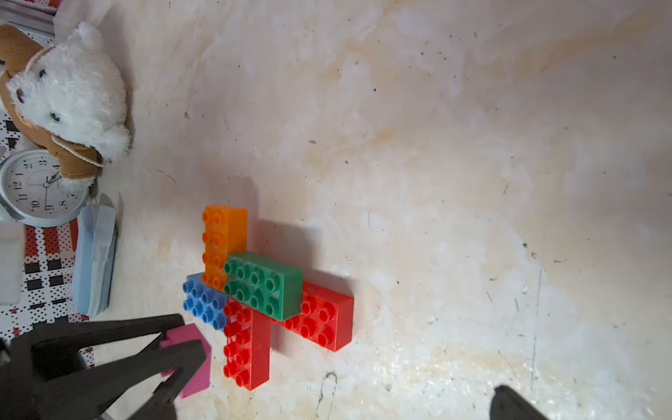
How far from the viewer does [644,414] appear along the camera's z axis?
136mm

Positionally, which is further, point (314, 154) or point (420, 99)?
point (314, 154)

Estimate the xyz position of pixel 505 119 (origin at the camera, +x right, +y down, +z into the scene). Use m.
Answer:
(0.084, -0.042, 0.165)

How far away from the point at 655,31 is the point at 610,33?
0.55 inches

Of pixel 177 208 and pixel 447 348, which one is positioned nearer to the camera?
pixel 447 348

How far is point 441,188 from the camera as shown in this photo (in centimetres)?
18.5

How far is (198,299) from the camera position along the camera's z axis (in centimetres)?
27.6

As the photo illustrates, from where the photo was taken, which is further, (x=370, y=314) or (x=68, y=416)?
(x=370, y=314)

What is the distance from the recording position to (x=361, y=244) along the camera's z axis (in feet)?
0.714

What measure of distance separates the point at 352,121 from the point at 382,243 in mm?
77

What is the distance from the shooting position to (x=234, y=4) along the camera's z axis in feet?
0.940

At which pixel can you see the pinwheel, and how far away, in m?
[263, 296], 0.223 m

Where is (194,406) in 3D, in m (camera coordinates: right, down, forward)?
(-0.171, 0.222, 0.372)

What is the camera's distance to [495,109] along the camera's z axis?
167mm

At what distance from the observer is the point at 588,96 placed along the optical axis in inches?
5.74

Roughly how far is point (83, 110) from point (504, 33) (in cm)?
44.0

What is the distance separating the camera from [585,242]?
14.7 centimetres
